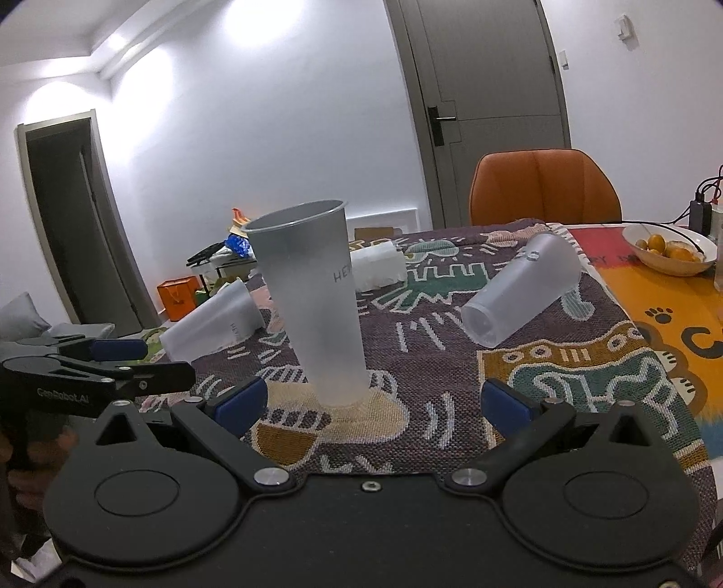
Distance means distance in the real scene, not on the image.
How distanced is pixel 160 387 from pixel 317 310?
0.129 metres

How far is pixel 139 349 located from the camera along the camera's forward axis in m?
0.236

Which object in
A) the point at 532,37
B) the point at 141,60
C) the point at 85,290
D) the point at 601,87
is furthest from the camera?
the point at 85,290

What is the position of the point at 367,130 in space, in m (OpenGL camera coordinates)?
(-0.019, 0.940, -1.728)

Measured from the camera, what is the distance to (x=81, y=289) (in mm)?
2341

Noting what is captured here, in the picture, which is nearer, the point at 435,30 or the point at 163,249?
the point at 435,30

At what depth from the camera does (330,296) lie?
0.822ft

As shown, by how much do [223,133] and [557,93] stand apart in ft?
6.708

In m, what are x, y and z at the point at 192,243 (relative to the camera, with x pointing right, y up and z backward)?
(-1.365, 0.419, -2.299)

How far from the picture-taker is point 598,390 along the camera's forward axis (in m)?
0.238

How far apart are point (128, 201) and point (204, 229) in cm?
87.0

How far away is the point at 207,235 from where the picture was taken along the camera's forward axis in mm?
2238

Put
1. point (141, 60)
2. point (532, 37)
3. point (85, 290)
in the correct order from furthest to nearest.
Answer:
point (85, 290)
point (141, 60)
point (532, 37)

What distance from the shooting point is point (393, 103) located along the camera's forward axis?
5.337 ft

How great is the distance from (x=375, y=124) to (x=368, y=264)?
4.965 feet

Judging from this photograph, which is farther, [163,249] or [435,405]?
[163,249]

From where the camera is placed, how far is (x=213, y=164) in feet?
6.502

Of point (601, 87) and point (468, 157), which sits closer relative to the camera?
point (601, 87)

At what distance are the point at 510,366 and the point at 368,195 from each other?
1743 mm

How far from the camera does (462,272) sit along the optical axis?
51.6 cm

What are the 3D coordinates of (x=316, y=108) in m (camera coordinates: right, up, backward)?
(-0.312, 1.097, -1.712)

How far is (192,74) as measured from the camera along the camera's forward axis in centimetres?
168.6

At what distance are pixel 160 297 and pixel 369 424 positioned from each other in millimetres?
2950
